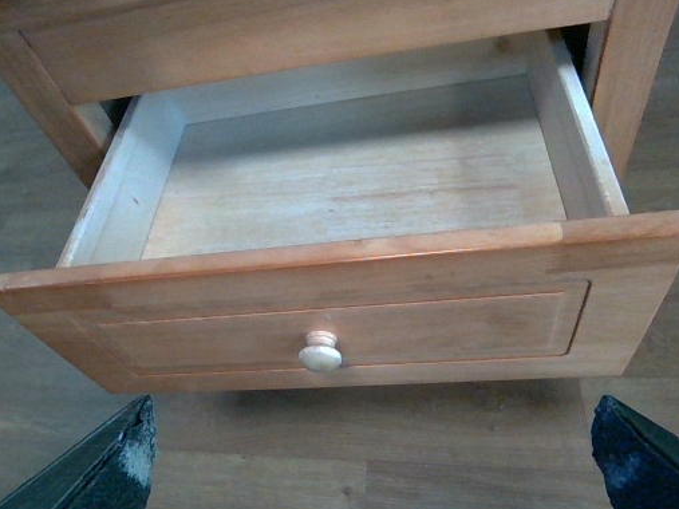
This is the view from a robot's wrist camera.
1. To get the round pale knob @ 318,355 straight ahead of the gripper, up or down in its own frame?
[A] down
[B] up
A
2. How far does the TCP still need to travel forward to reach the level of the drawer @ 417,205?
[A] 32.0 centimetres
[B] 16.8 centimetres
A
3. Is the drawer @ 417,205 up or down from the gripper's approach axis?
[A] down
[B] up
A
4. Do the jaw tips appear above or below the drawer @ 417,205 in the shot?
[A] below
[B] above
A
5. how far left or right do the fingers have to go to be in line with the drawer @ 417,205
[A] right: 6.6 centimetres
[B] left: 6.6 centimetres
A
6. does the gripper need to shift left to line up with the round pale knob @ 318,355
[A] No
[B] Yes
B
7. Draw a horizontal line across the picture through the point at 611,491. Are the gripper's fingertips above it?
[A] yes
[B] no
A
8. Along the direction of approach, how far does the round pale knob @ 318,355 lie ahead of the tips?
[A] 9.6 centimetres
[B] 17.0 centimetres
B
